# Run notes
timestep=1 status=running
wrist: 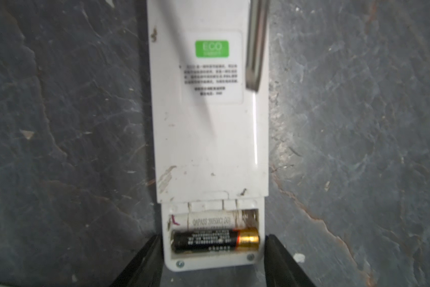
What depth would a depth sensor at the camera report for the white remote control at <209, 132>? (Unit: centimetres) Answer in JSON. {"answer_cm": 7.8}
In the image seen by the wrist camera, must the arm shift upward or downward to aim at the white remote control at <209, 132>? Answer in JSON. {"answer": "up"}
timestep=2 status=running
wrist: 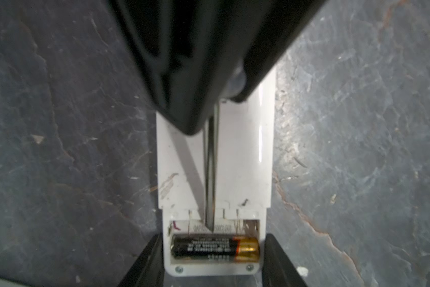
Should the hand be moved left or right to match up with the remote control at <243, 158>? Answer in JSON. {"answer": "right"}
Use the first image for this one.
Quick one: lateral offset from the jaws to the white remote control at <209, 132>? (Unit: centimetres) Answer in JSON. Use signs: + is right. {"right_cm": -0.1}
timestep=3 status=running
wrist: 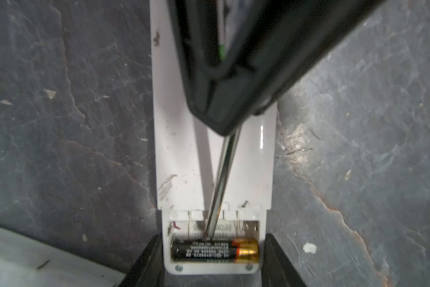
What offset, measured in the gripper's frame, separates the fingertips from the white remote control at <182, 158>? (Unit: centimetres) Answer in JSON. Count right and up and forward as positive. {"right_cm": -1.3, "up_cm": 4.9, "forward_cm": 0.6}
